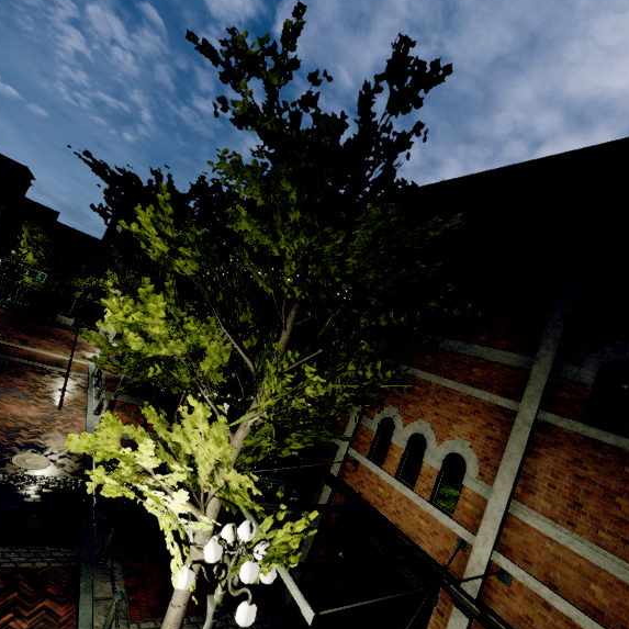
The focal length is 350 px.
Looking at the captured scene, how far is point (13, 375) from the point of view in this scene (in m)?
17.0

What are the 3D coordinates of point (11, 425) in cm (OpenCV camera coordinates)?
(-1076, 394, 1256)

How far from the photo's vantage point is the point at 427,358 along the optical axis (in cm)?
846

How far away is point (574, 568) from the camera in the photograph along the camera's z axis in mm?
5096

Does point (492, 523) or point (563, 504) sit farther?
point (492, 523)

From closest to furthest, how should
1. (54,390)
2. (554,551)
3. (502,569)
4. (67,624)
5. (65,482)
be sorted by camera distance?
(554,551), (502,569), (67,624), (65,482), (54,390)

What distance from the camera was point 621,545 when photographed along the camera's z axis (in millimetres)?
4811

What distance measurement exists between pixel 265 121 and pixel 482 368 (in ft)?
20.2

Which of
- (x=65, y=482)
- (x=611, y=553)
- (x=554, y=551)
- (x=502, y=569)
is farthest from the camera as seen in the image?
(x=65, y=482)

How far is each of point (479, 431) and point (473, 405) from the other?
0.53 m

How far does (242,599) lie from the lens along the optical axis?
8532 mm

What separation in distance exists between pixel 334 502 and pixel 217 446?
17.2 ft

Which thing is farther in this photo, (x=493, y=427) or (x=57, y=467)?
(x=57, y=467)

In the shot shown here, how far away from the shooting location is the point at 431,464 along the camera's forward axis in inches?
290

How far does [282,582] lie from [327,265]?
917 cm

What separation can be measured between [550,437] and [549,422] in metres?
0.26

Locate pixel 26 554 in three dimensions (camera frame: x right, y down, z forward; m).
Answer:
(-6.24, 5.22, 7.64)

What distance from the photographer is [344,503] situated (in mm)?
8878

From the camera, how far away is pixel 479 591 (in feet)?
19.0

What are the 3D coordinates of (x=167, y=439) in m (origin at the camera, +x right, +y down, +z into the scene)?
(-2.51, 2.14, 6.01)

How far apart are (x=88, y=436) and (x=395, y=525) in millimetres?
6250

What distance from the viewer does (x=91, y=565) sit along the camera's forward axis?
7.81m

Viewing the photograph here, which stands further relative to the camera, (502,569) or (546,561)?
(502,569)
